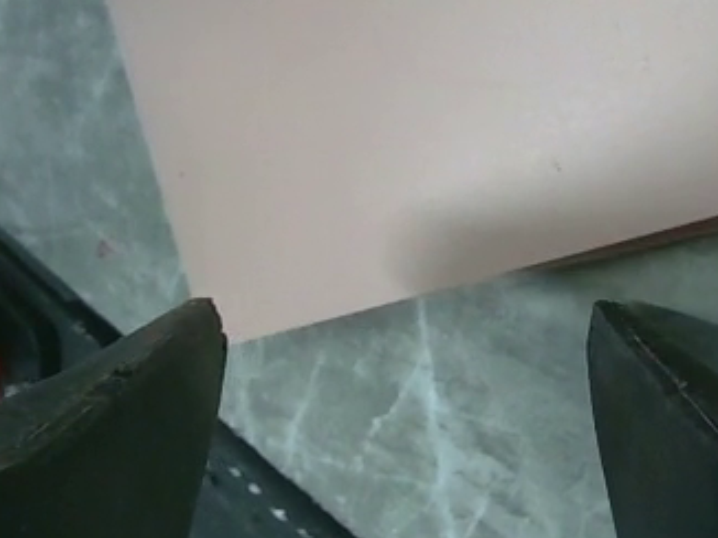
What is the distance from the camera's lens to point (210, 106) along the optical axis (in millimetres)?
228

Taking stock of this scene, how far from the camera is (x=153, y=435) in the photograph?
11.7 cm

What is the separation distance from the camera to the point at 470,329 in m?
0.181

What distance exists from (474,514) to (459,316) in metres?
0.047

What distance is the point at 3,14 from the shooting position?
0.362 m

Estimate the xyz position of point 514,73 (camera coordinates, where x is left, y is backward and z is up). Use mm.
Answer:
(-28, -152, 35)

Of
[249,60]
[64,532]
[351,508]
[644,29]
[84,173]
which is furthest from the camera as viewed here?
[84,173]

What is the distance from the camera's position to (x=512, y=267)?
16.4cm

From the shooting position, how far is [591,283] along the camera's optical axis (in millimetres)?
152

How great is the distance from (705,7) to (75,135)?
10.24 inches

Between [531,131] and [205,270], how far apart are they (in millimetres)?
127

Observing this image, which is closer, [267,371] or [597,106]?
[597,106]

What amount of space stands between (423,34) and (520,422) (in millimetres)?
80

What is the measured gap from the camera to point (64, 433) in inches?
3.62

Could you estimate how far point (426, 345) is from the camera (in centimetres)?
19.4

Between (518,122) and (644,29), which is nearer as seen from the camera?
(644,29)

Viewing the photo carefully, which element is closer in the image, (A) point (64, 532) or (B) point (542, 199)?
(A) point (64, 532)

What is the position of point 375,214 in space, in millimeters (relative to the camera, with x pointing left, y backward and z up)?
(-4, -191, 12)

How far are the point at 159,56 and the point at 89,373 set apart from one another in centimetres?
14.9

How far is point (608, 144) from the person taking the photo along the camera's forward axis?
0.141 meters

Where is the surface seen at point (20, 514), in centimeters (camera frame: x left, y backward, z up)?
(3.0, -8.2, -2.2)

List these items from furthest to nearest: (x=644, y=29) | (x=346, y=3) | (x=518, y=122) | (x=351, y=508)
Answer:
(x=351, y=508) → (x=346, y=3) → (x=518, y=122) → (x=644, y=29)

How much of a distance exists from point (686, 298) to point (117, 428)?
88mm
